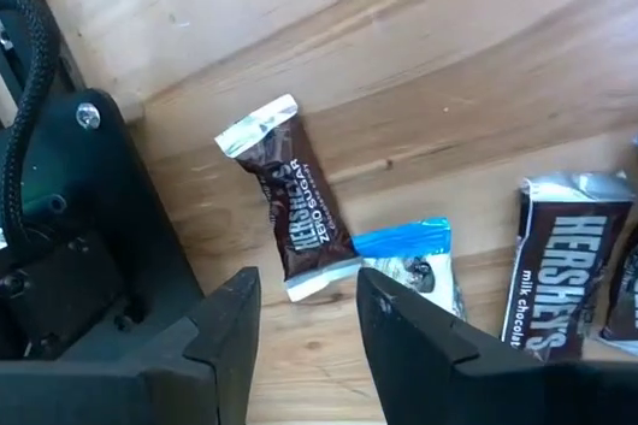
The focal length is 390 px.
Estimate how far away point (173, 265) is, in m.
0.158
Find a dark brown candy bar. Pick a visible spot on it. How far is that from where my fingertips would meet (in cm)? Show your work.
Where the fingertips would meet: pixel (313, 288), depth ≈ 11.0 cm
Dark brown candy bar: pixel (265, 140), depth ≈ 14.1 cm
Ahead = object depth - fingertip depth = 14.1 - 11.0 = 3.1 cm
Right of the fingertips ≈ -1.4 cm
Down from the fingertips ≈ -4.8 cm
Total distance = sqrt(ahead^2 + right^2 + down^2) = sqrt(3.1^2 + (-1.4)^2 + (-4.8)^2) = 5.9 cm
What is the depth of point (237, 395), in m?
0.075
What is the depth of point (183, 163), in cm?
16.5
